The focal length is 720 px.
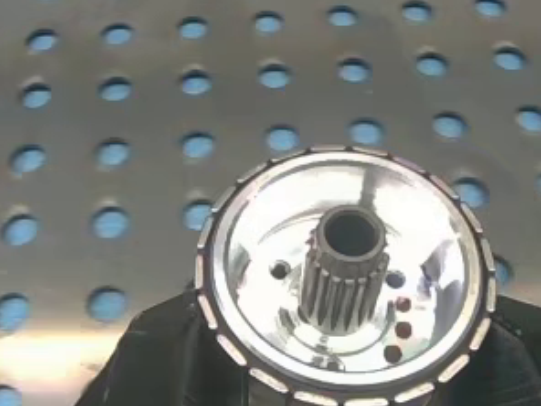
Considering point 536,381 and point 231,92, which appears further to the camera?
point 231,92

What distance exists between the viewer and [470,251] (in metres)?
0.094

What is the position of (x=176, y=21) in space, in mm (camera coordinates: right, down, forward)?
(-20, -39, 156)

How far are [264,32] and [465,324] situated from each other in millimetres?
88

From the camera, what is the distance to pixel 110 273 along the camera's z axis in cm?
12.1

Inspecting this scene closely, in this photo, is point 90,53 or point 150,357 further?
point 90,53

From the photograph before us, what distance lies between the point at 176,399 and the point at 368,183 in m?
0.043

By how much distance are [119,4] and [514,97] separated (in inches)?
3.37

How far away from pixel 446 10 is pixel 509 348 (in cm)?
9.6

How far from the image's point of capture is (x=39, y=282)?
4.68 inches

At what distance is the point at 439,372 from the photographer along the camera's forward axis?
3.36 inches

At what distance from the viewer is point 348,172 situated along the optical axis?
10.1 cm

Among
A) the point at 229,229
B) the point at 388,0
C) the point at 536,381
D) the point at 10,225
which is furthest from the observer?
the point at 388,0

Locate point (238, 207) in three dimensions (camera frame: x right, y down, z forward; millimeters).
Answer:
(-4, 1, 97)

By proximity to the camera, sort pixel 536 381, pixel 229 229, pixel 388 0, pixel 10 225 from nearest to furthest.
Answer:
pixel 536 381, pixel 229 229, pixel 10 225, pixel 388 0

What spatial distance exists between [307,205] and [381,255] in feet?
0.054

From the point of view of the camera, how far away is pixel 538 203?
13.0 centimetres

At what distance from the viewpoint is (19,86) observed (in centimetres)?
14.4

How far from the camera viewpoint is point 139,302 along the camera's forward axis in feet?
0.388

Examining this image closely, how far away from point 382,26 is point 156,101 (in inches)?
2.02

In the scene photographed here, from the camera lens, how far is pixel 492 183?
133 mm

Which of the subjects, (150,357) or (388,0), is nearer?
(150,357)

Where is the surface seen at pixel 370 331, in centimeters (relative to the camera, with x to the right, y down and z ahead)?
(1.2, 1.6, 8.8)
